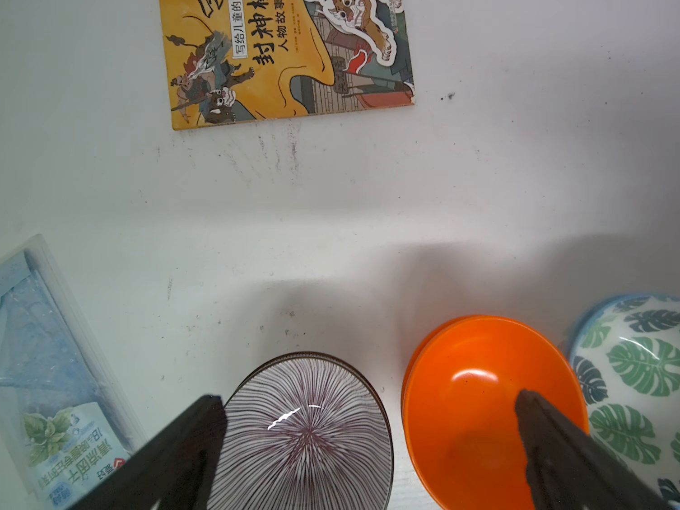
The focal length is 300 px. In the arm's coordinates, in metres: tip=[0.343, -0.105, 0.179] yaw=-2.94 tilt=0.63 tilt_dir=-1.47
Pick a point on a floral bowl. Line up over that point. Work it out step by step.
Floral bowl: at (672, 394)
Spot straight below the gripper: (357, 331)
Gap right in the image: about 0.236 m
Gap up in the image: about -0.040 m
Image right, in the arm's axes = (cos(yaw), sin(yaw)) = (cos(-2.94), sin(-2.94)) = (-0.980, -0.200)
Image up, in the arm's axes = (-sin(yaw), cos(yaw)) = (0.200, -0.980)
Move = gap right * image right + gap up * image up = 0.236 * (-0.980, -0.200) + (-0.040) * (0.200, -0.980) = (-0.239, -0.008) m
New position = tip + move = (0.343, -0.105) + (-0.239, -0.008) = (0.104, -0.113) m
Length of the move = sqrt((-0.239)^2 + (-0.008)^2) = 0.239 m
Lined up already (within 0.02 m)? 0.239 >= 0.02, so no
